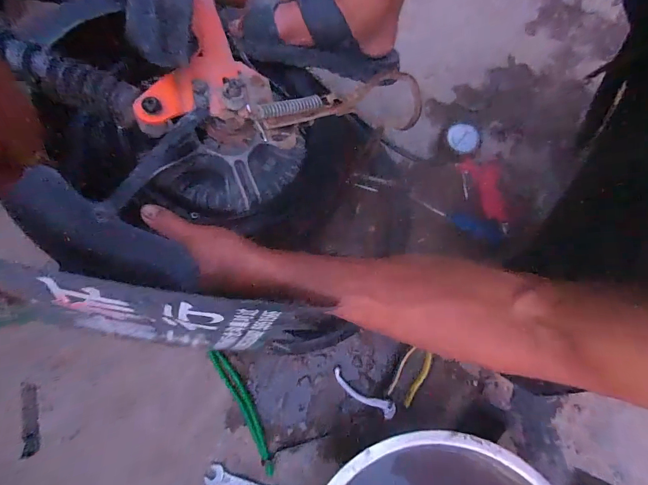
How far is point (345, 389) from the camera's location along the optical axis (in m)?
0.548

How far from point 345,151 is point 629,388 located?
500 millimetres

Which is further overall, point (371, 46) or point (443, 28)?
point (443, 28)

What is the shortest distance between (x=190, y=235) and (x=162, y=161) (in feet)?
0.354

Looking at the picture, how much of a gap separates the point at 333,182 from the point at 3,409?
65.4 cm

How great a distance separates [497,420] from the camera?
21.82 inches

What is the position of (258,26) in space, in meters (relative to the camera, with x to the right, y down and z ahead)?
(-0.090, -0.300, 0.468)

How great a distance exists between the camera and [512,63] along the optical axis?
0.691 meters

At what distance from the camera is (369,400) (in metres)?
0.545

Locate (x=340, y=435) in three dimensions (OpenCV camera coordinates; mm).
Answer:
(26, 308, 540)

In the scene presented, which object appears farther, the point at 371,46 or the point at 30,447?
the point at 30,447

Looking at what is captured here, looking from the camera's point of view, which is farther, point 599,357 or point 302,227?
point 302,227

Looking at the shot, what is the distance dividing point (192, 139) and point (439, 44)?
1.995ft

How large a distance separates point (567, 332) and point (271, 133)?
316 millimetres

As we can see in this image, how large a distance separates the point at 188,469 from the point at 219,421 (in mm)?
86

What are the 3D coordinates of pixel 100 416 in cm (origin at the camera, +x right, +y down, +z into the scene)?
(-37.3, 29.1, 56.5)

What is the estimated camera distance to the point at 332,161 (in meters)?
0.613

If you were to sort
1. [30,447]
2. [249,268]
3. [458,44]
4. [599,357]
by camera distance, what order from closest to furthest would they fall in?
1. [599,357]
2. [249,268]
3. [30,447]
4. [458,44]

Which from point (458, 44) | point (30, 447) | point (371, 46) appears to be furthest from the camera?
point (458, 44)

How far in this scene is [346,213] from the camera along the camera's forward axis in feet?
2.011

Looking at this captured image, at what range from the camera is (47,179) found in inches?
12.19

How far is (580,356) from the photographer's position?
237 millimetres

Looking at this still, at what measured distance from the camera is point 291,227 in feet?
1.930
